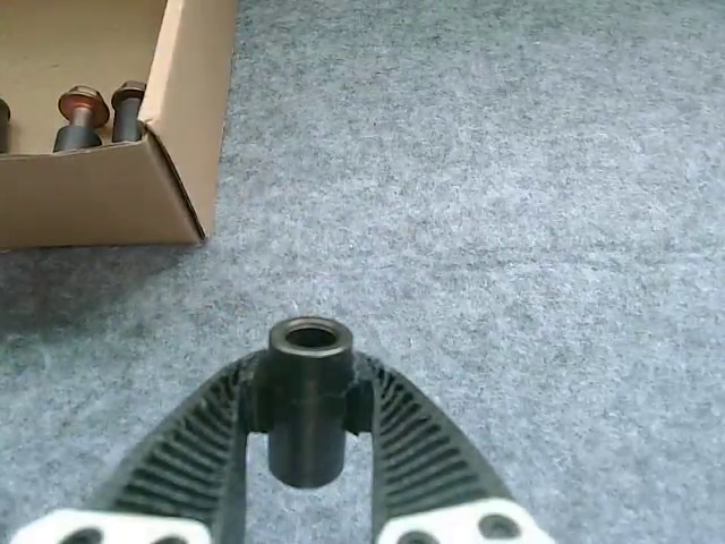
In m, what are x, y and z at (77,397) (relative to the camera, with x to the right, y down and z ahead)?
(-0.091, 0.045, 0.171)

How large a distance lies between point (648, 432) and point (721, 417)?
25 millimetres

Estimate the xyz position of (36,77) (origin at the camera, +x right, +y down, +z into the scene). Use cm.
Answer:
(-15.1, -8.8, 24.5)

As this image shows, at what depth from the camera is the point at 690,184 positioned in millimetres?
213

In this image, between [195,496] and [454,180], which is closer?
[195,496]

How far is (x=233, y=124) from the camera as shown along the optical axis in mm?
232

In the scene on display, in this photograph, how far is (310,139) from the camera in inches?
8.92

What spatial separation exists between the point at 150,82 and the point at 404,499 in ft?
0.439

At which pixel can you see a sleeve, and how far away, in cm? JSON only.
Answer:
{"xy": [308, 425], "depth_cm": 11.1}

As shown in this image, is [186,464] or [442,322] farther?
[442,322]

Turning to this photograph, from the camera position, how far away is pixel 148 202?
0.174 metres

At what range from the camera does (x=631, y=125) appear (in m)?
0.229

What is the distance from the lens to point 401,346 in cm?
17.9

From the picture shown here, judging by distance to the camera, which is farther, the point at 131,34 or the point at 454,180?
the point at 131,34

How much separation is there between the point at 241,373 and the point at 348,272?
8.5cm

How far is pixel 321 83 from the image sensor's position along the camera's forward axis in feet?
0.802

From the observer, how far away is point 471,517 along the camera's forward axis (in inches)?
2.89

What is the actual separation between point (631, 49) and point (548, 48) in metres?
0.040
